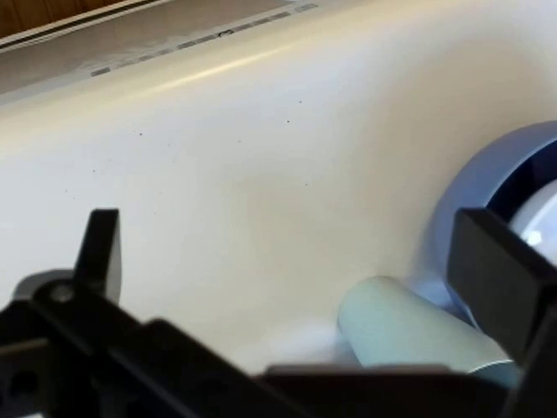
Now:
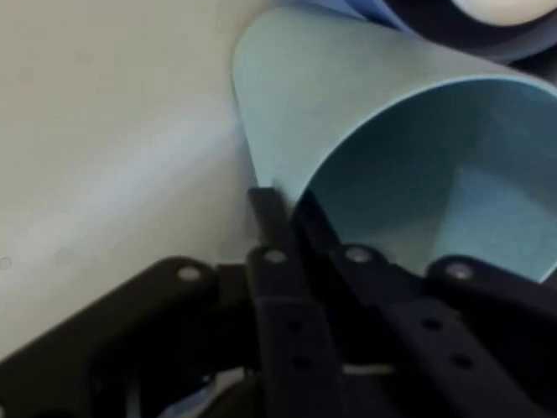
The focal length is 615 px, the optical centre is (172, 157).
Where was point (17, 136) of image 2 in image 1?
[258, 292]
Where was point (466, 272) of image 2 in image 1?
on the gripper
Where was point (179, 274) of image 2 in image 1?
on the gripper
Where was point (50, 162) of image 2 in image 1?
[267, 311]
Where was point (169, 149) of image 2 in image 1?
[330, 326]
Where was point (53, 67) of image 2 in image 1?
[292, 263]
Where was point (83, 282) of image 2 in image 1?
hidden
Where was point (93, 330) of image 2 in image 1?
on the gripper
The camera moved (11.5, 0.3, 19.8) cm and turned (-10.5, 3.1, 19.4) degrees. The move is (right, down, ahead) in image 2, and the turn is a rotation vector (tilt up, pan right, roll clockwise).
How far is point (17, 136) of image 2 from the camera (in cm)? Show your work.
In image 1: (258, 292)
Lens distortion: small
Corrected for the turn = (258, 292) rotated by (10.5, -3.1, -19.4) degrees = (244, 149)
Disparity in x = 244 - 17 = 227 px
Pixels from centre = 244 - 172 = 72 px
Depth = (focal length * move right - pixels from centre * move ahead) / disparity = (615 * 11.5 - 72 * 19.8) / 227 = (7072.5 - 1425.6) / 227 = 5646.9 / 227 = 24.9 cm
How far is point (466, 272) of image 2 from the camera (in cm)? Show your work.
In image 1: it moves with the camera, so can't triangulate
Estimated depth ~ 11.9 cm
